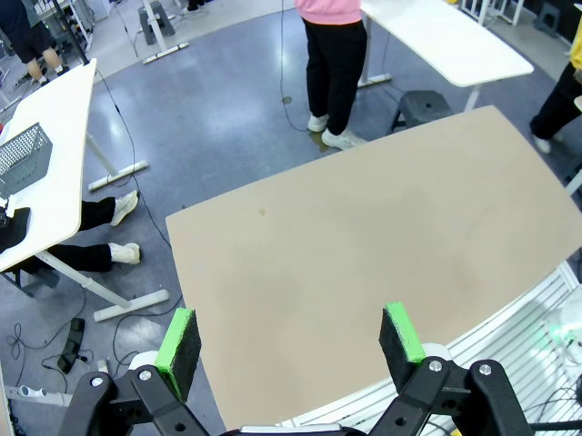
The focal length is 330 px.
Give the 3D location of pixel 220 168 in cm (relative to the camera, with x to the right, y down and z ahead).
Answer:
(-44.9, -35.9, 208.1)

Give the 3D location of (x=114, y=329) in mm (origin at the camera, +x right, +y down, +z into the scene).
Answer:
(-993, 593, 1621)

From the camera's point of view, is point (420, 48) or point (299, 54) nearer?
point (420, 48)

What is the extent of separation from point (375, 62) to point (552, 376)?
8.572ft

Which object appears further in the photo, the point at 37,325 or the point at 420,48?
the point at 37,325

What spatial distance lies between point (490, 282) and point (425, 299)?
0.188 m

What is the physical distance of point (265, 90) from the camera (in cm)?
243.4

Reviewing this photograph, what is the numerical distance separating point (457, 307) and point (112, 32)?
4.828 m

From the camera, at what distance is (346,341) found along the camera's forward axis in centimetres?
68.6

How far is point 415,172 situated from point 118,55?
11.879 ft

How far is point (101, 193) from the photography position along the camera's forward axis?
2085mm

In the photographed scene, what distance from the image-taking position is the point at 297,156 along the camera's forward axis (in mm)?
2075

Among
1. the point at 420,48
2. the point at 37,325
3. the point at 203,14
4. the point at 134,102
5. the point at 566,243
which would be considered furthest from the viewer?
the point at 203,14

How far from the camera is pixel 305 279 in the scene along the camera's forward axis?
764 mm

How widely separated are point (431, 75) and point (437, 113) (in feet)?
3.570

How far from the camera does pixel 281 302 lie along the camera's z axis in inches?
29.18

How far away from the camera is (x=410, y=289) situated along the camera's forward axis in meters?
0.729

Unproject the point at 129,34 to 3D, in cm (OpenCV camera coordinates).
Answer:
(-195.4, -230.5, 322.8)

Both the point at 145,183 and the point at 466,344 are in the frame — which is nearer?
the point at 466,344

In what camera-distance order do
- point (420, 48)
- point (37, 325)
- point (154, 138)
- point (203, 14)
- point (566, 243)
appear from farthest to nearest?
point (203, 14) > point (154, 138) > point (37, 325) > point (420, 48) > point (566, 243)

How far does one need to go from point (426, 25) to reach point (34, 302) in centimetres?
287.2

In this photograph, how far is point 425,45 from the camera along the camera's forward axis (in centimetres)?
121.9

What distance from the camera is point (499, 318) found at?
31.09 inches
